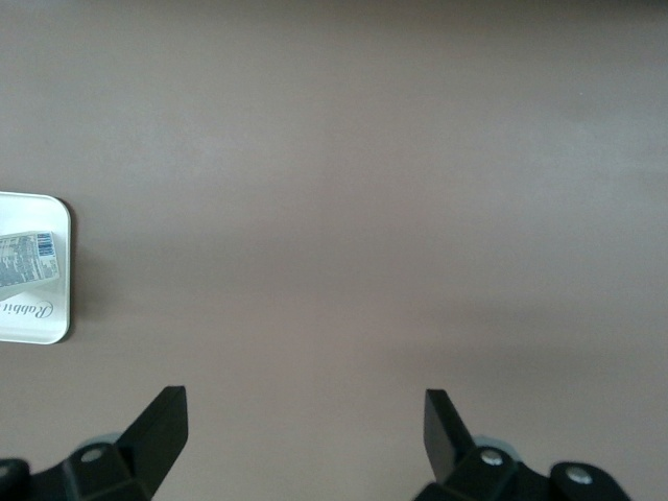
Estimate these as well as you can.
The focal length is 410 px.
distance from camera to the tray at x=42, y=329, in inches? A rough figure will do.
Around 23 inches.

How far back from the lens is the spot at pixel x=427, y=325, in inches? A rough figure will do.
Looks like 23 inches.

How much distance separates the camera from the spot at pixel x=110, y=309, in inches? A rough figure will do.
Roughly 23 inches.

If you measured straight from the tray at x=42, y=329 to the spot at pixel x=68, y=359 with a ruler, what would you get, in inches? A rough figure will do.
Close to 2 inches.

